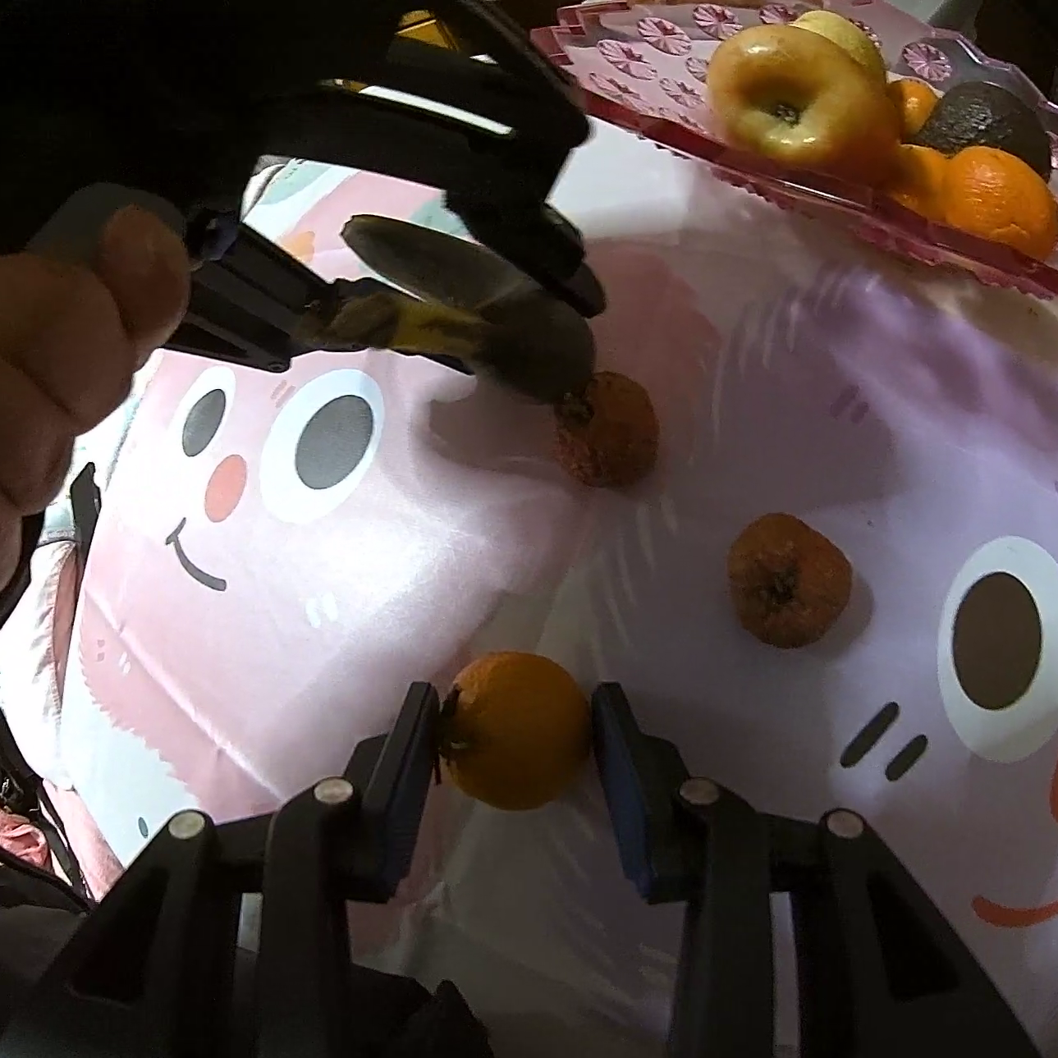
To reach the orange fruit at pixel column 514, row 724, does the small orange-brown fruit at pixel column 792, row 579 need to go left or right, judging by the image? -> left
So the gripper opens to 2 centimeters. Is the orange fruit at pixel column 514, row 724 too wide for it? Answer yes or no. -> yes
